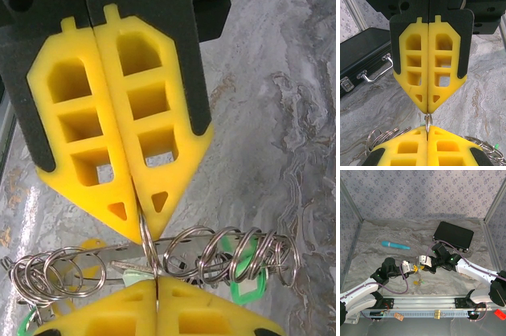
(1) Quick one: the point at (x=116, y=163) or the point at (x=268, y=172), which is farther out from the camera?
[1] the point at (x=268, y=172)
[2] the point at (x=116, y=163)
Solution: 1
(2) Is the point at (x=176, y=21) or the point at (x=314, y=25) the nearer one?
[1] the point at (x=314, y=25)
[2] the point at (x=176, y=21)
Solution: 2
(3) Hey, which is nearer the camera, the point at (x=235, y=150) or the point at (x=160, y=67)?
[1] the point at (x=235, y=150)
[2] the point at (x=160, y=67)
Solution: 2
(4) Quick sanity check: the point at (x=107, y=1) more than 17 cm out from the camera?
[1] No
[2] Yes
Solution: 1
